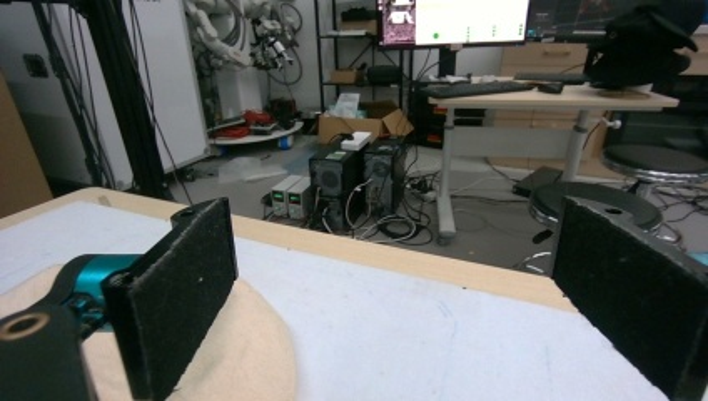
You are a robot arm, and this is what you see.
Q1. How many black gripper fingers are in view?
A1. Two

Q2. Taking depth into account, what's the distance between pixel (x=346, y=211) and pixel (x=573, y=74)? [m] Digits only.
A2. 1.18

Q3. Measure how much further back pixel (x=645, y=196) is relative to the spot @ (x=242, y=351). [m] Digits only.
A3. 1.06

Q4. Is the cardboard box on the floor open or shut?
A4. Open

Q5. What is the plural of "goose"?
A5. Geese

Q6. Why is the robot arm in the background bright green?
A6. The robot arm in the background is white, not bright green.

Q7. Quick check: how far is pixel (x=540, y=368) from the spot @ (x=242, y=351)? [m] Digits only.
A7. 0.22

